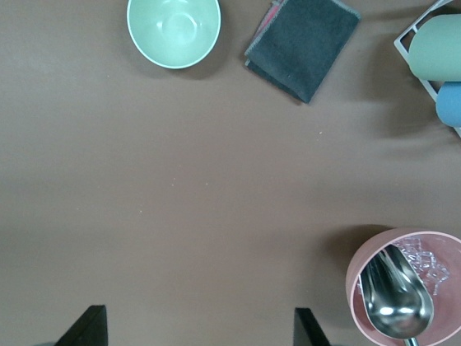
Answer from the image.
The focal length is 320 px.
Looking at the image, is the metal spoon situated on the gripper's left or right?

Right

How much more must the gripper move forward for its fingers to be level with the metal spoon? [metres]

Approx. 0.311 m

